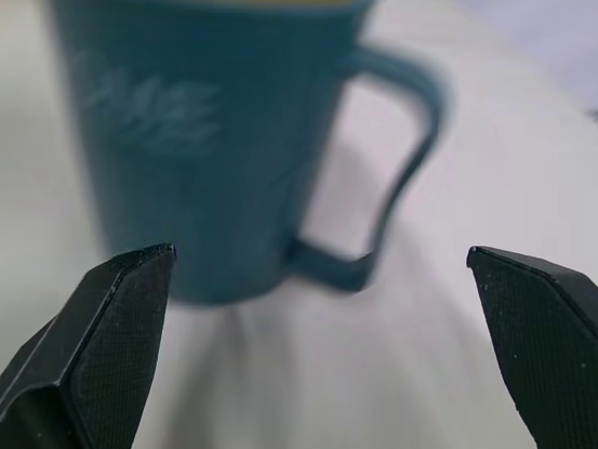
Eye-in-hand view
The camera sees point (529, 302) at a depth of 80 millimeters.
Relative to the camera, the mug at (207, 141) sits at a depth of 91 millimeters.
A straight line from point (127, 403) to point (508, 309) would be 74 millimeters long.
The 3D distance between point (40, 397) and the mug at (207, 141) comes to 58 millimeters.
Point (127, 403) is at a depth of 69 millimeters.
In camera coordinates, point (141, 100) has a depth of 84 millimeters.
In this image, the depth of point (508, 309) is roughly 86 millimeters.
